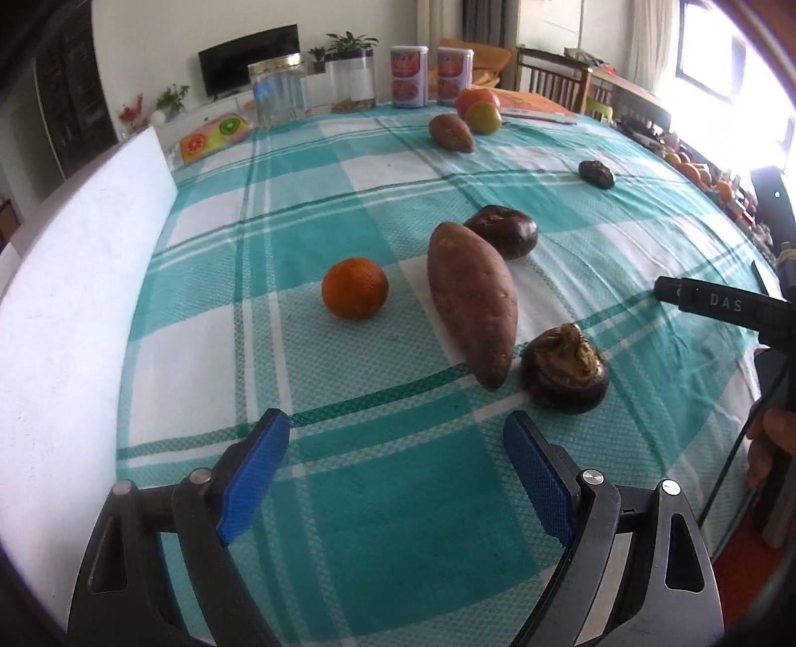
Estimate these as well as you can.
Query: For grasp planning: is the width of the small orange located at (354, 286) more than 1 centimetre? (Y/N)
Result: Y
Query: Please state how far the sweet potato located at (473, 295) has to travel left/right, up/down and forward/back, in directions relative to the camera, to get to the small orange located at (354, 286). No need to be exact.
Result: Left by 5 centimetres, up by 1 centimetre, forward by 1 centimetre
